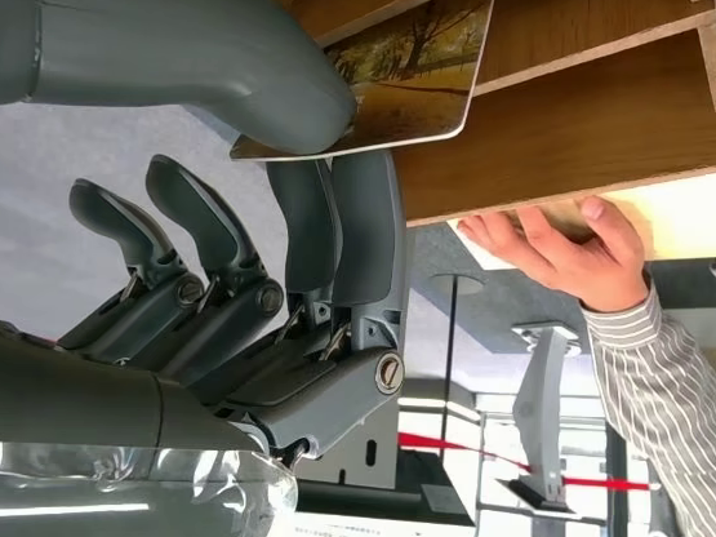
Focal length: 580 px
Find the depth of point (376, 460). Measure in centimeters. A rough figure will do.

~82 cm.

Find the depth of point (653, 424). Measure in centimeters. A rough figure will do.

~46 cm.

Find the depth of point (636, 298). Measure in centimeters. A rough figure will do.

~42 cm.

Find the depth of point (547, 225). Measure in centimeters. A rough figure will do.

~37 cm.

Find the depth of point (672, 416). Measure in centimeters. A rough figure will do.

~45 cm.

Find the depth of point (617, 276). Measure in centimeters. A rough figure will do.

~39 cm.

